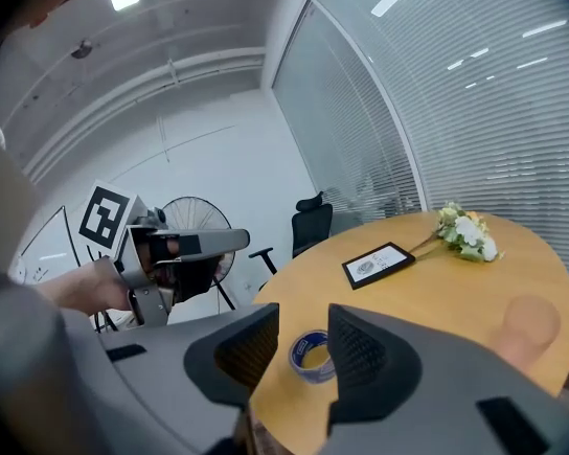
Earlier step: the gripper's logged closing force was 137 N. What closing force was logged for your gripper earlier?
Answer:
137 N
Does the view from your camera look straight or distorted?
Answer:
Distorted, with a wide-angle fisheye curve
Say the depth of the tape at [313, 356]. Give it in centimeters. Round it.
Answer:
26
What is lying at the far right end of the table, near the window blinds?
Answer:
It is a bunch of flowers with white and yellow blooms.
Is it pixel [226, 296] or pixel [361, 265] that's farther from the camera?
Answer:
pixel [226, 296]
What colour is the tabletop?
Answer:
The tabletop is a yellowish-orange wood colour.
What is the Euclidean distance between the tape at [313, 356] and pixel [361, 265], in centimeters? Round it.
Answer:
33
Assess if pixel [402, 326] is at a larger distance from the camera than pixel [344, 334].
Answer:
no
